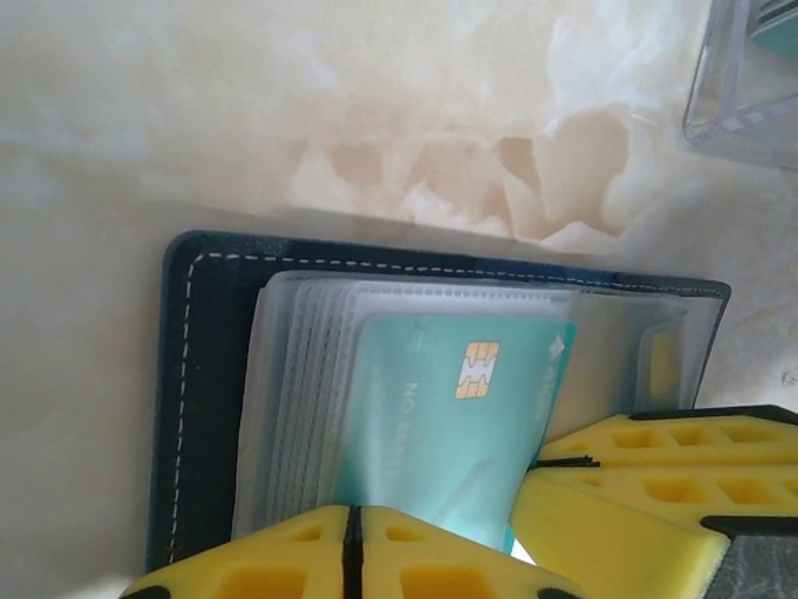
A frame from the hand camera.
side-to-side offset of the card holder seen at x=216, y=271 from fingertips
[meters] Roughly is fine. 0.02 m left, more or less.
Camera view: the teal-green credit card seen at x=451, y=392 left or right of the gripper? Looks like right.
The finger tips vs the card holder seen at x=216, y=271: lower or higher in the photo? The finger tips are lower in the photo.
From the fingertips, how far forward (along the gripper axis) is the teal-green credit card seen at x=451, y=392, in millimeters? Around 12 mm forward.
